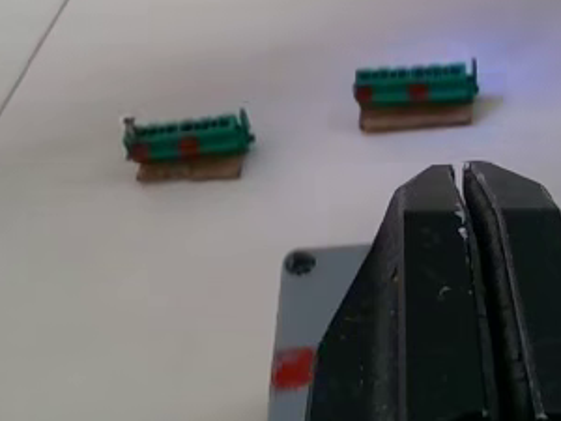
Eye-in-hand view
depth of point <500, 231> Answer: 7.1 cm.
Say the depth of point <459, 105>. Answer: 25.9 cm.
How much further away from here is point <354, 116> than point <431, 330>? Answer: 21.0 cm.
Quick one: depth of point <292, 169>? Answer: 26.5 cm.
If you measured straight from point <292, 169> to point <483, 240> with a ruler, what would you get? Answer: 19.3 cm.
Compare point <447, 122> with point <483, 240>: which one is closer to the camera? Answer: Point <483, 240>.
